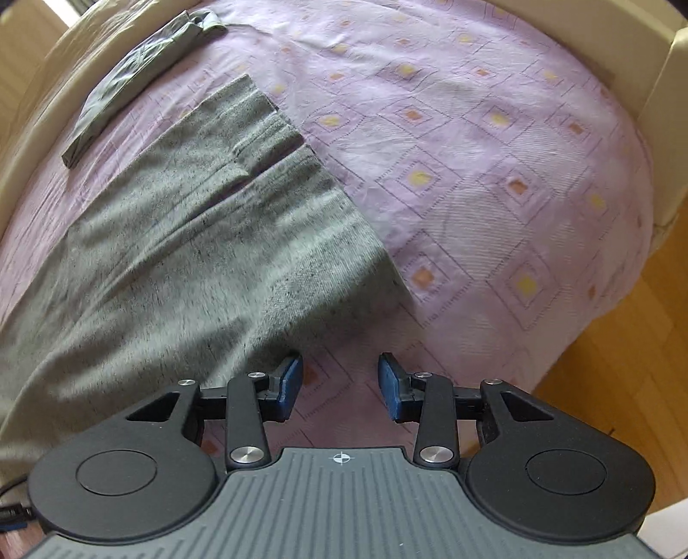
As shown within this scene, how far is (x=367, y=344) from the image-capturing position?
0.156m

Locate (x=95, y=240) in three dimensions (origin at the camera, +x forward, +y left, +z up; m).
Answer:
(0.252, 0.253, 0.049)

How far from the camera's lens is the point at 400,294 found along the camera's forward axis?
0.521 ft

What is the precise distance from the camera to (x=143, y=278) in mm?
209

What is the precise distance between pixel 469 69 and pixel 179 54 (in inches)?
15.82

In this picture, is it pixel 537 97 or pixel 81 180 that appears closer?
pixel 537 97

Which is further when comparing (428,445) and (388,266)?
(388,266)

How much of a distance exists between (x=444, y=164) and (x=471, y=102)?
0.214 feet

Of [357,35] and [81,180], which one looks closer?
[357,35]

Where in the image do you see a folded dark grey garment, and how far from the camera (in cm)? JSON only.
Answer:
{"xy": [129, 81], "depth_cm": 32.2}

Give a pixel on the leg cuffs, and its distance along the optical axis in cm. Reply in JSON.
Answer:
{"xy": [274, 173], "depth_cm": 20.0}

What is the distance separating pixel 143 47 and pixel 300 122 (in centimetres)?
47.6

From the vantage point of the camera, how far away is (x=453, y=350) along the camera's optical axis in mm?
151

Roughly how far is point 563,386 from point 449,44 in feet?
2.507

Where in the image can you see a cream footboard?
(661, 85)

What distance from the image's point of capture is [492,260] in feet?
0.503

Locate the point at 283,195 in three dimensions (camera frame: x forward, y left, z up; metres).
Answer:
(0.195, 0.038, 0.060)

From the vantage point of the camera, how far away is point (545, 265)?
150mm

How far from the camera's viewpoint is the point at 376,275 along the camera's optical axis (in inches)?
6.15

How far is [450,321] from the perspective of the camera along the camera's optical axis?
0.153 meters
